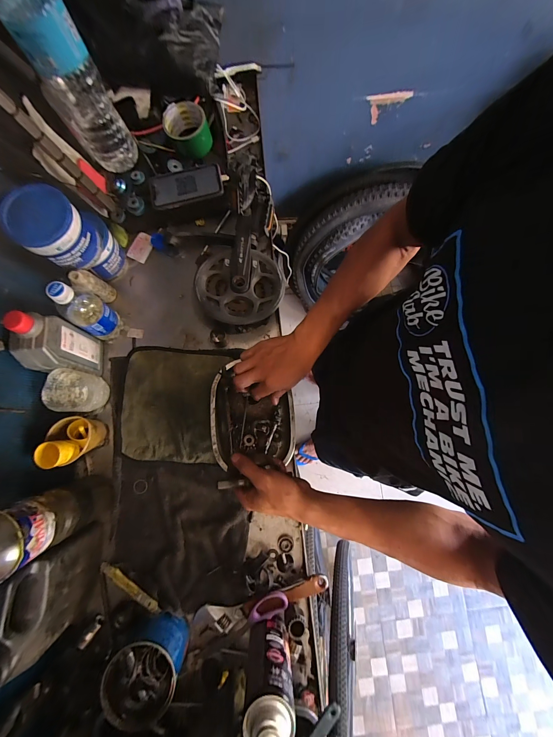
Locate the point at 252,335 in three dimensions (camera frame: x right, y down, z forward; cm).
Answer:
(-5.1, -7.1, 59.3)

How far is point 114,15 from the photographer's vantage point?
0.512m

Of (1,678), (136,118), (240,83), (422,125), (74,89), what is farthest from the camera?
(422,125)

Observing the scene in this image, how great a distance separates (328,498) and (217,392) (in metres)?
0.266

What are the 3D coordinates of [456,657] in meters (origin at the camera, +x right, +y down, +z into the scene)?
(0.802, 1.285, 1.229)

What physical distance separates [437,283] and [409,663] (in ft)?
5.749

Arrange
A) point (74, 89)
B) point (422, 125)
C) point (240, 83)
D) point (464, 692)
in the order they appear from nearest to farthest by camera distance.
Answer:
point (74, 89)
point (240, 83)
point (422, 125)
point (464, 692)

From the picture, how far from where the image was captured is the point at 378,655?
121.3cm

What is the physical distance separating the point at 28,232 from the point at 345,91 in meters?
0.843

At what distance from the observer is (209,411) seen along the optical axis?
1.747 ft

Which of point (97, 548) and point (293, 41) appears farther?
point (293, 41)

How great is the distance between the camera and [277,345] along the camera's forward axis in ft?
1.478

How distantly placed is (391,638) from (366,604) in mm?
163

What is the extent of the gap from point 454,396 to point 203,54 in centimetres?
79.9

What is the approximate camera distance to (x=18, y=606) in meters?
0.341

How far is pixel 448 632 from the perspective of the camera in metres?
1.242

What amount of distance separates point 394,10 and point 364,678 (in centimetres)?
219.6

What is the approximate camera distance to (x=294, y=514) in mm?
377

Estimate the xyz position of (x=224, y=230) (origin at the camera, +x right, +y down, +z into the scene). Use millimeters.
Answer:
(-122, -323, 645)

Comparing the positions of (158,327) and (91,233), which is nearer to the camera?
(91,233)

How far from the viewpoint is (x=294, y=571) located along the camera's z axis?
0.503 meters

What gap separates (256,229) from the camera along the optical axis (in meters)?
0.593

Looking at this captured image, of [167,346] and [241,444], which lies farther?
[167,346]
